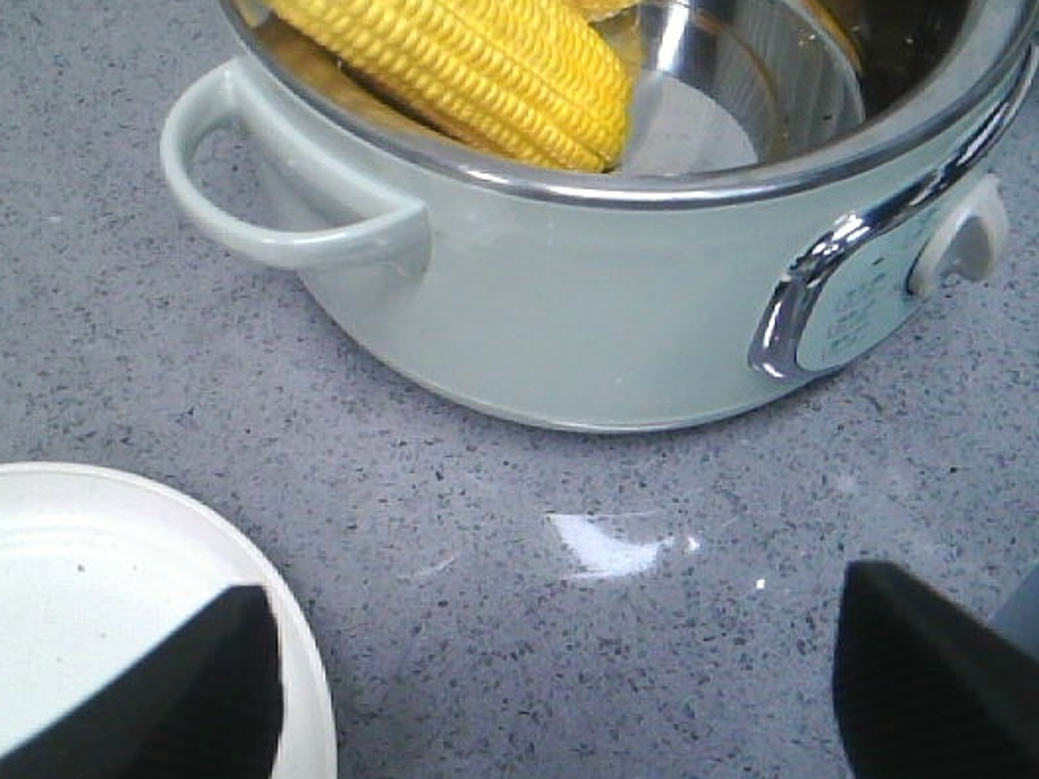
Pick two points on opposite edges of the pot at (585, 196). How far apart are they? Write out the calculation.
Actual size ≈ 21.5 cm
Opposite edges: (174, 196), (996, 196)
Size in pixels = 996 - 174 = 822 px
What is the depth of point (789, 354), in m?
0.278
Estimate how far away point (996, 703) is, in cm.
8.5
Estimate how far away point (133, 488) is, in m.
0.298
